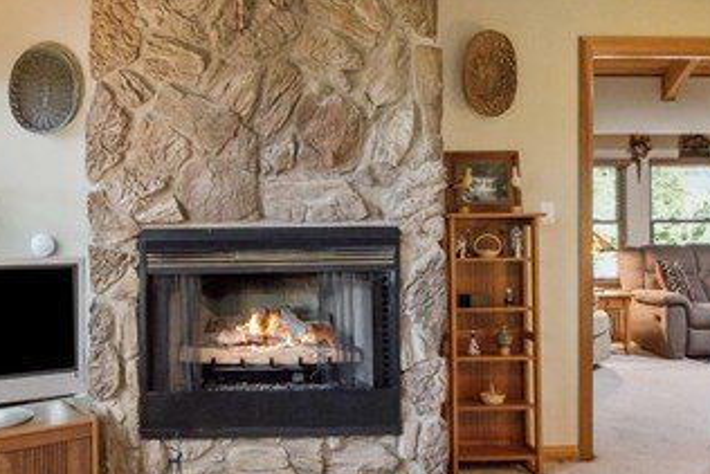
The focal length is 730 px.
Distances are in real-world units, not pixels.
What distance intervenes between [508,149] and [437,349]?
137cm

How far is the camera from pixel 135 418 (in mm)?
3027

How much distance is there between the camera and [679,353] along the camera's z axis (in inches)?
297

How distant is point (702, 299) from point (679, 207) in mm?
1716

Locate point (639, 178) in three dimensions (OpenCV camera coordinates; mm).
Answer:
(3348, -686, 9147)

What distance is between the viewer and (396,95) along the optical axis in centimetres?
328

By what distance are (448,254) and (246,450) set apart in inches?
55.9

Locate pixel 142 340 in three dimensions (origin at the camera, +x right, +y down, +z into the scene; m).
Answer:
(-0.92, 0.45, 3.04)

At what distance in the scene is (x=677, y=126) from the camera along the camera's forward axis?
320 inches

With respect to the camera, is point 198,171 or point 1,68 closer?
point 198,171

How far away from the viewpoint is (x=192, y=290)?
10.4ft

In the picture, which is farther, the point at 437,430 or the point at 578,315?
the point at 578,315

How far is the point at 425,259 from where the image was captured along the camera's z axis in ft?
10.7

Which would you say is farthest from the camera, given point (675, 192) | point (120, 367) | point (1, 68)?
point (675, 192)

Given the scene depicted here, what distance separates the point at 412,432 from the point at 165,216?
1434 mm

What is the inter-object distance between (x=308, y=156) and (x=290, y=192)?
0.58ft

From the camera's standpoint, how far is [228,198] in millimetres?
3116

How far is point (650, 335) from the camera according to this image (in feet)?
25.9

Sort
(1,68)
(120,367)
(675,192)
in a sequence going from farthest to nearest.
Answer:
(675,192) → (1,68) → (120,367)

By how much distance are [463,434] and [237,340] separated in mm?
1487

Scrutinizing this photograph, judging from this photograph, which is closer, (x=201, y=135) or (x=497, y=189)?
(x=201, y=135)

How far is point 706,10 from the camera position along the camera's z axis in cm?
423

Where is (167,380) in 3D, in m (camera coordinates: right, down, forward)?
(-0.82, 0.63, 3.08)
